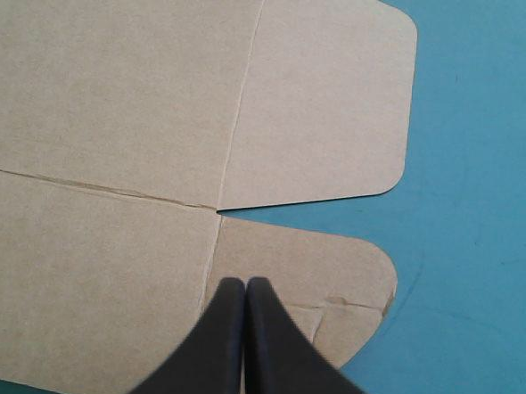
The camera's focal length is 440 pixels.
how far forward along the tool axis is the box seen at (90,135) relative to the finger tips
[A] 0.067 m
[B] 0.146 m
B
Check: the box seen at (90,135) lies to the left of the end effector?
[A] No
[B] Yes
B
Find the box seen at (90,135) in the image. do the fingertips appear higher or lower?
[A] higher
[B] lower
B
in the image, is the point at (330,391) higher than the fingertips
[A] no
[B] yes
A
